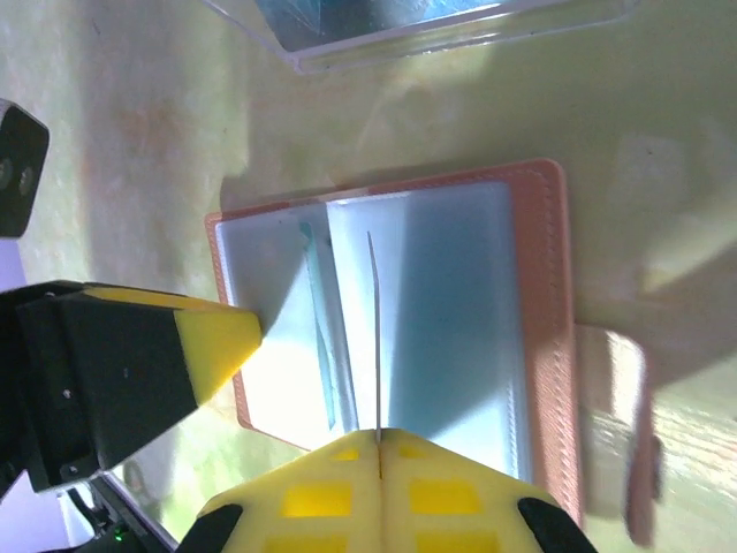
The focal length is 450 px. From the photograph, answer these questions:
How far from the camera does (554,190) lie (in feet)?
0.354

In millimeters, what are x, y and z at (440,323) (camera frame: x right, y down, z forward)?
(20, 13, 132)

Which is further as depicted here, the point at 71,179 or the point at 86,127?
the point at 71,179

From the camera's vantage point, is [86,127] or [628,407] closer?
[628,407]

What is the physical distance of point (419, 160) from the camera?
0.132 metres

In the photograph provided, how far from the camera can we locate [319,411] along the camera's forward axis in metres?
0.182

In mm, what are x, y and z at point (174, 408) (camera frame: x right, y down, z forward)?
(-67, 45, 152)

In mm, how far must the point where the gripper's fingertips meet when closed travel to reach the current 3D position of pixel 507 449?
52

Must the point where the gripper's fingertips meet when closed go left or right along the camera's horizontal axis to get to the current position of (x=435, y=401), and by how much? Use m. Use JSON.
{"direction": "right", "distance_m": 0.018}

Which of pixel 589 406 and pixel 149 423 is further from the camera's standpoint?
pixel 149 423

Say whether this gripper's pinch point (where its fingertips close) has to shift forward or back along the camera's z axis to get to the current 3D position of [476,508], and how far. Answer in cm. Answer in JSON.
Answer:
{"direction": "back", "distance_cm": 2.8}

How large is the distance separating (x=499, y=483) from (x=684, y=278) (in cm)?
6.3

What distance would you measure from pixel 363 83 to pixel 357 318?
76 mm

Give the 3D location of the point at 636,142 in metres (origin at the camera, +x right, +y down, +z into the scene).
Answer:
(0.057, -0.029, 0.095)

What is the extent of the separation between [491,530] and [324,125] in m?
0.132

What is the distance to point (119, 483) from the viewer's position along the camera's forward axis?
417 millimetres

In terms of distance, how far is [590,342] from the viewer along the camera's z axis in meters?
0.110

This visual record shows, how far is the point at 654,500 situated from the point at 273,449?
0.165 meters

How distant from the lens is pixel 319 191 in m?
0.161

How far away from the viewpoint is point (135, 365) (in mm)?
146

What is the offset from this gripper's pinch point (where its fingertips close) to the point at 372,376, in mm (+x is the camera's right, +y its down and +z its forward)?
(-1, -2, 62)

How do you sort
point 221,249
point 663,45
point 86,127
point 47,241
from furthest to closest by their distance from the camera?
point 47,241
point 86,127
point 221,249
point 663,45

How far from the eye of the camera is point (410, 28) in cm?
11.9

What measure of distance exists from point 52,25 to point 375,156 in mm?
291

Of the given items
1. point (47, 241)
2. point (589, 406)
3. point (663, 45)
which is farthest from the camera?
point (47, 241)

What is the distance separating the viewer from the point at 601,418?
11.2cm

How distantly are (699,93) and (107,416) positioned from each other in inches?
7.08
